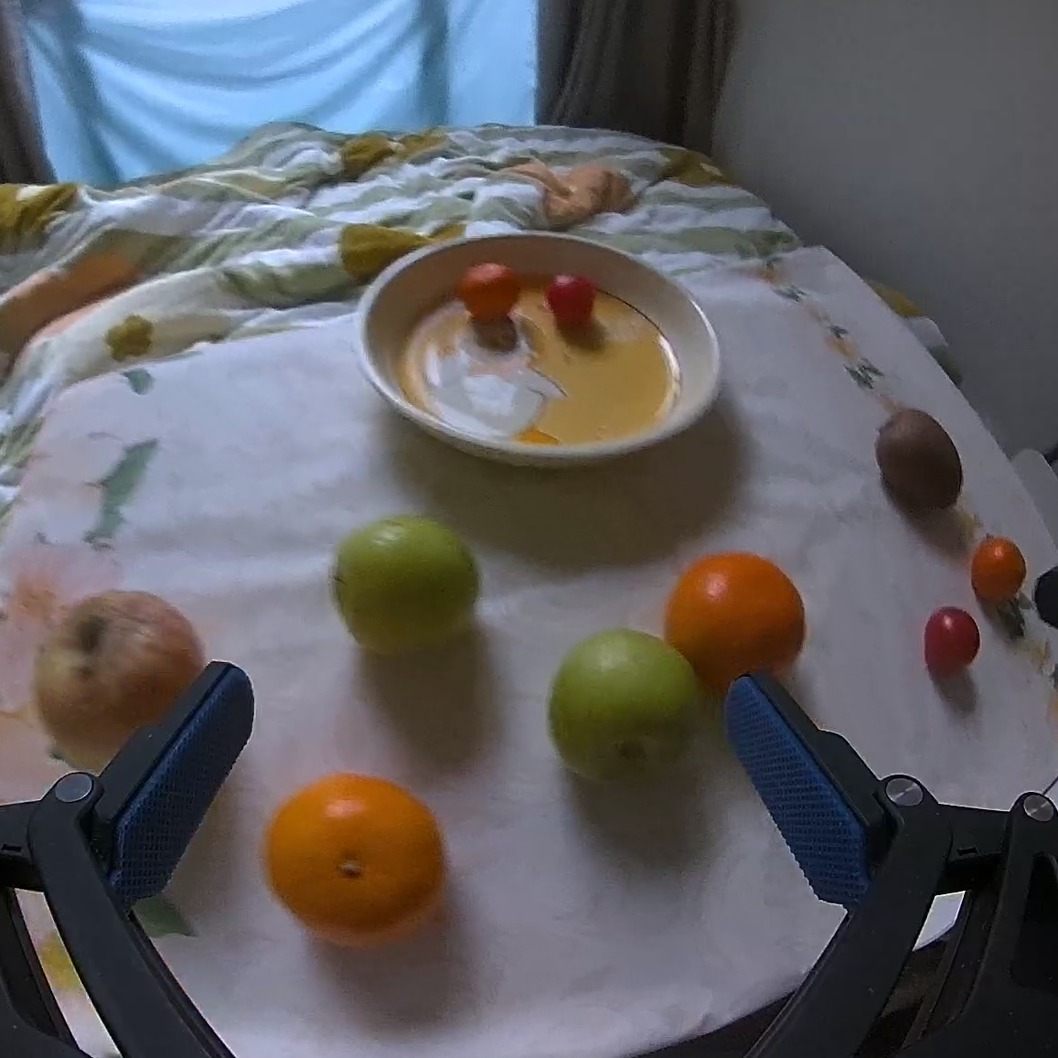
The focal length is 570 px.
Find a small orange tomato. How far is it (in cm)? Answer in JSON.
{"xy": [487, 289], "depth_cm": 30.7}
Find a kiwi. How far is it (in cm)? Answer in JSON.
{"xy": [919, 462], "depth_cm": 24.5}
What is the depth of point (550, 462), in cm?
24.4
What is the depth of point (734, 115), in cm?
102.0
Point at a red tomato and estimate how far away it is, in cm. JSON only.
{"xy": [950, 640], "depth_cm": 19.5}
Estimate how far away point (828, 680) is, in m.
0.21
